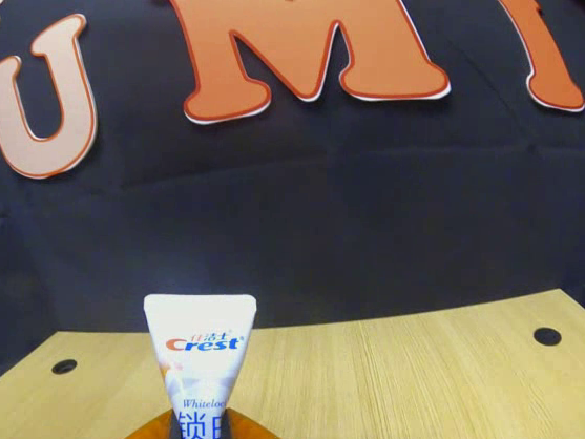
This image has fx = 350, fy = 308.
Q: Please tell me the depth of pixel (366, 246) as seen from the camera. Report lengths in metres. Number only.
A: 0.508
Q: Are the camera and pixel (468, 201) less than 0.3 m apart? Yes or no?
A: No
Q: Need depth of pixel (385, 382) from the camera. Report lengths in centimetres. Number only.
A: 37.6
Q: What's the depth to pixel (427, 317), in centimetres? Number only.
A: 51.8
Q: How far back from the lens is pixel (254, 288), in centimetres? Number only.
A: 54.5
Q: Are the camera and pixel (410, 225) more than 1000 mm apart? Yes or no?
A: No
